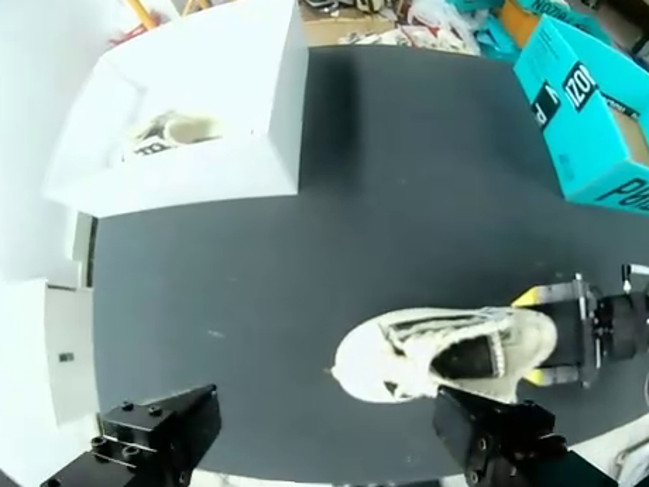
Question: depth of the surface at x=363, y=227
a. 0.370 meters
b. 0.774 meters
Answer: a

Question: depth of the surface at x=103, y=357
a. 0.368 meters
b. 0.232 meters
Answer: a

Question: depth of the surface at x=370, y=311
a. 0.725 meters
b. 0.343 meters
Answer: b

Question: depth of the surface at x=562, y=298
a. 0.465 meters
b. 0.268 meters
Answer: b

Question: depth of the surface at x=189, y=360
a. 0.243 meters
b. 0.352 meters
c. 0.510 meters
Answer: b

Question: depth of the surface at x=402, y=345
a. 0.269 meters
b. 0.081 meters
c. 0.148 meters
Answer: a

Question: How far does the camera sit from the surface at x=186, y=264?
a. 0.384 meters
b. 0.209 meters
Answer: a

